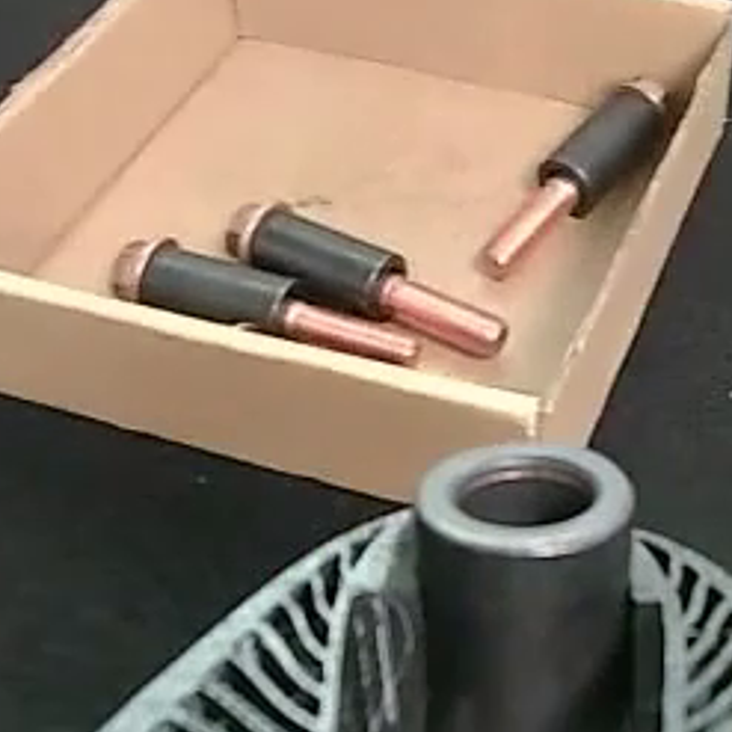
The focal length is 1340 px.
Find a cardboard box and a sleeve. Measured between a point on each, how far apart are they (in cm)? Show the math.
Cardboard box: pixel (158, 357), depth ≈ 28.6 cm
Sleeve: pixel (517, 665), depth ≈ 11.8 cm
Difference across the image ≈ 8.4 cm
Depth difference = 28.6 - 11.8 = 16.8 cm
Total distance = √(difference across the image² + depth difference²) = √(8.4² + 16.8²) = 18.8 cm
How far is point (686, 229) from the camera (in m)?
0.364
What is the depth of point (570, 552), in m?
0.114
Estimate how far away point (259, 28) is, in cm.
41.1
